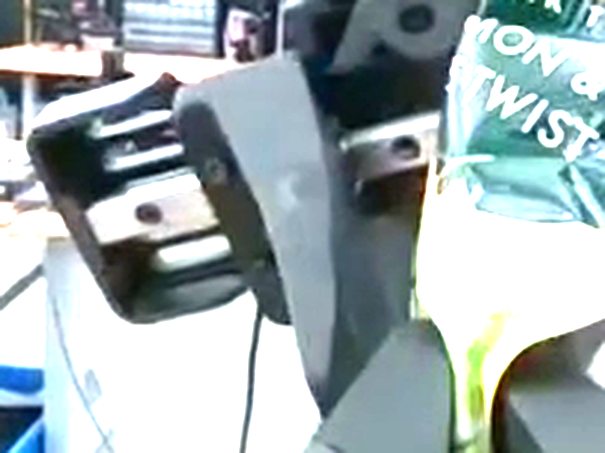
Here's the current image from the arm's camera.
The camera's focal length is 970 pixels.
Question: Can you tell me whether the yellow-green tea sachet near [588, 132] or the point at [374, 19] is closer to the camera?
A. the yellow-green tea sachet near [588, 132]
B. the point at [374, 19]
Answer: A

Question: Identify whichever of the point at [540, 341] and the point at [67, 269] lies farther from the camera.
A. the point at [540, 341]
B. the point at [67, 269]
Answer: B

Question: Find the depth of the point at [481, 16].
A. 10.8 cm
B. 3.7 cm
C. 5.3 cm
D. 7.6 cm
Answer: A

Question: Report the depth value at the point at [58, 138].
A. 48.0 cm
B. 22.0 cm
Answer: B

